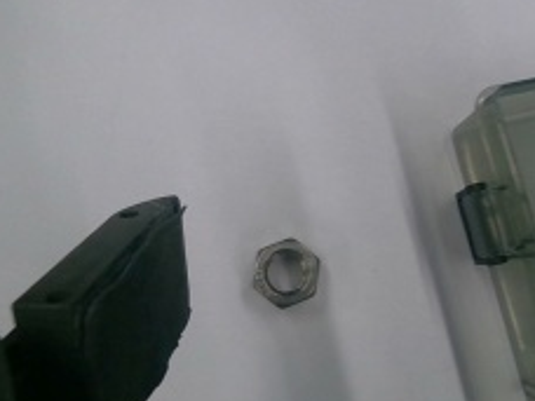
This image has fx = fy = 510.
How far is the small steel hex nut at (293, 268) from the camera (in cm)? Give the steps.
True size ≈ 2.3 cm
Endpoints: (254, 289), (317, 257)
Size in the image = √((317 − 254)² + (289 − 257)²) = 71 px
Distance from the camera = focal length × true size / size in the image = 510 × 2.3 / 71 = 16.5 cm
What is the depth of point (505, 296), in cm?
18.0
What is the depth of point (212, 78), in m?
0.185
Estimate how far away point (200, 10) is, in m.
0.189
